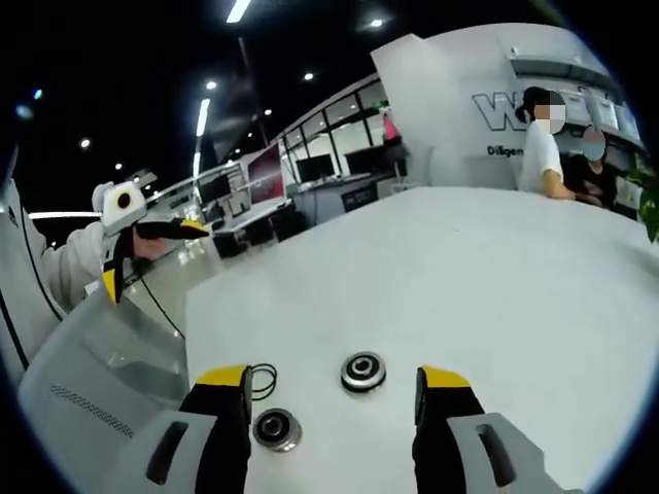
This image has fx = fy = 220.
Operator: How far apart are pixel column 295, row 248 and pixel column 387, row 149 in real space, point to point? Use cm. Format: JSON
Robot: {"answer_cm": 216.4}
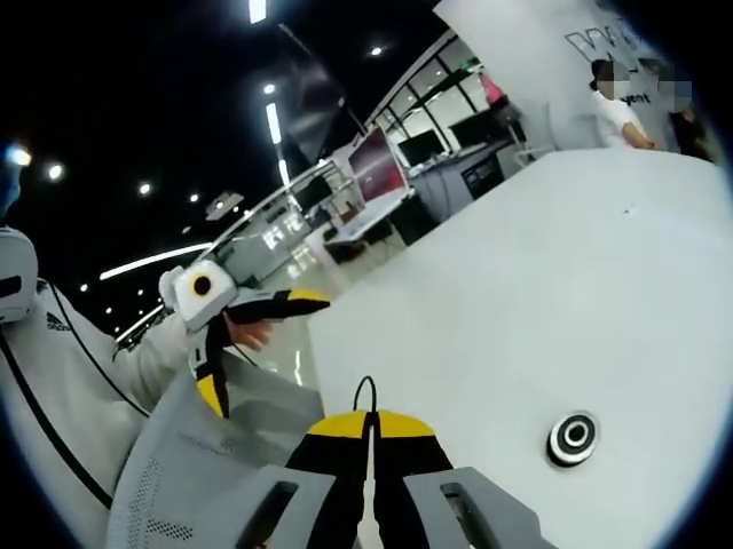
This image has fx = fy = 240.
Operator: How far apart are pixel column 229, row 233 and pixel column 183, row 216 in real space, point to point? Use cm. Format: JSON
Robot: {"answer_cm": 122.3}
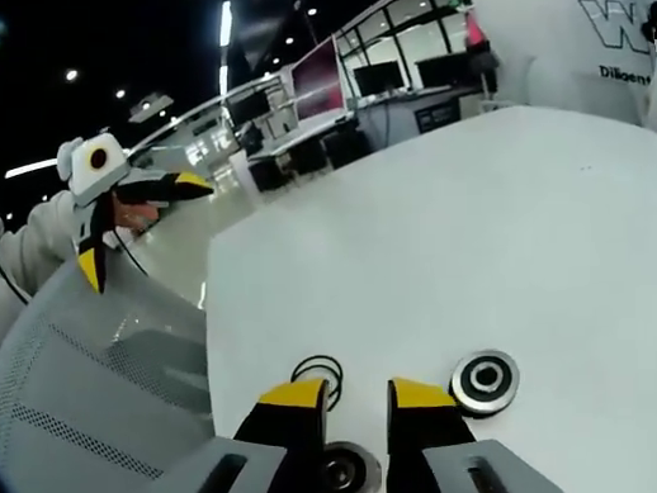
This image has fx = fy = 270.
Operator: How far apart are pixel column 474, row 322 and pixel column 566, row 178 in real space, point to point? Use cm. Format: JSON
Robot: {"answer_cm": 30.6}
